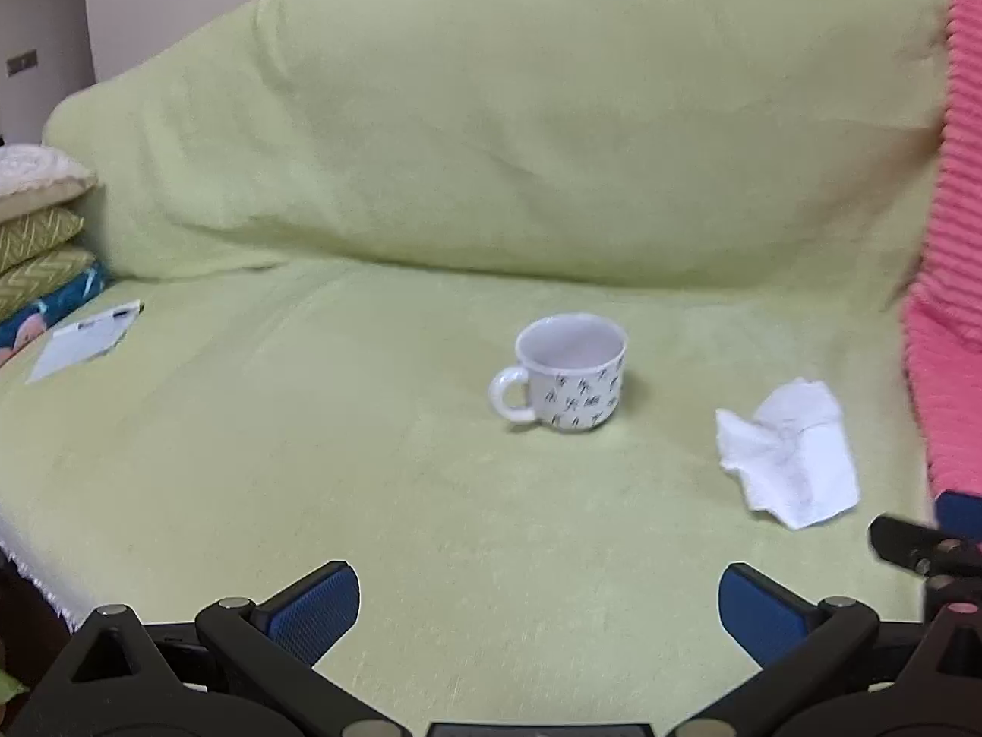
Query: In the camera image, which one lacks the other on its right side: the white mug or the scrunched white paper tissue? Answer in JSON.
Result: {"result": "the scrunched white paper tissue"}
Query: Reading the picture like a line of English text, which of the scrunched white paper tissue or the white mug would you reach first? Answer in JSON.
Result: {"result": "the white mug"}
